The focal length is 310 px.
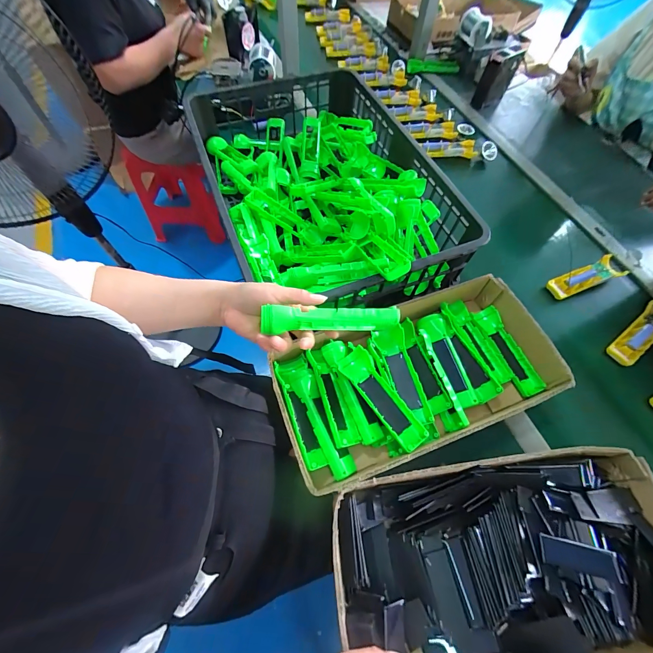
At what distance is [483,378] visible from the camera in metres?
0.507

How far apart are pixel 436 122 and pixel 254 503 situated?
0.943 m

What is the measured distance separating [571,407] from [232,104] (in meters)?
0.969

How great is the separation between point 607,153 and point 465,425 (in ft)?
3.068

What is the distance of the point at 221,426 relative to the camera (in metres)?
0.362

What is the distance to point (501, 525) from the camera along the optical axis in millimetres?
400

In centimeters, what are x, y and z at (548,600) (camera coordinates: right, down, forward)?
(26.2, 32.4, 36.6)

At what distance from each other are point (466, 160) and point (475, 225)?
1.234 feet

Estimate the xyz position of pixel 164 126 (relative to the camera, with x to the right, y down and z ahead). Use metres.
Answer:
(-0.535, -0.657, 1.024)

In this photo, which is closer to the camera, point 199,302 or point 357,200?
point 199,302

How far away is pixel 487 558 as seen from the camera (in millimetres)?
387

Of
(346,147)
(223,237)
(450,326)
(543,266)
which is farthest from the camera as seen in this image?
(223,237)

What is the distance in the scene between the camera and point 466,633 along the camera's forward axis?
0.373m

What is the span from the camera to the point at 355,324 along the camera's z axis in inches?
15.23

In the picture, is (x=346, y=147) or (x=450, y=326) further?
(x=346, y=147)

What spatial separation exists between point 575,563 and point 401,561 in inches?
7.80

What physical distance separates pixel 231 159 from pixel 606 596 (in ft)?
3.097

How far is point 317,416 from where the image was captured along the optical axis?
45.9 centimetres

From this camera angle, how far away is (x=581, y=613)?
0.359 metres

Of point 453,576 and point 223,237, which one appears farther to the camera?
point 223,237

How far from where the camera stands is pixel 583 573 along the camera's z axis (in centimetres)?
35.8

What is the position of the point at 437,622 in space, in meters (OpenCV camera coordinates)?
(0.130, 0.348, 0.364)

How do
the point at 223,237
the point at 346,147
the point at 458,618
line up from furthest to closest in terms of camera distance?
the point at 223,237 > the point at 346,147 > the point at 458,618
